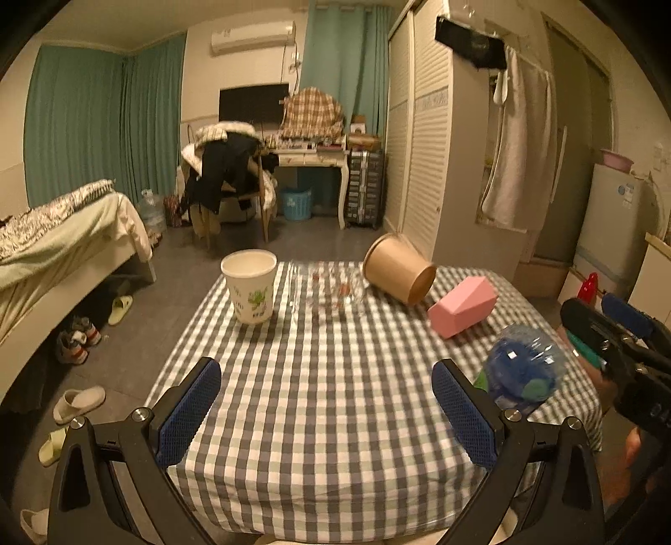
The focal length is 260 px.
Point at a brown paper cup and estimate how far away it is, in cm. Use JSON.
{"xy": [394, 267], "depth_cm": 35.3}
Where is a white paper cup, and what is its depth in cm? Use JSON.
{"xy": [250, 299], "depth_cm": 30.5}
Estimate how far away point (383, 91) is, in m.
1.94
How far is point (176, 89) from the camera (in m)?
1.92
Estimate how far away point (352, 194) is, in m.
2.16
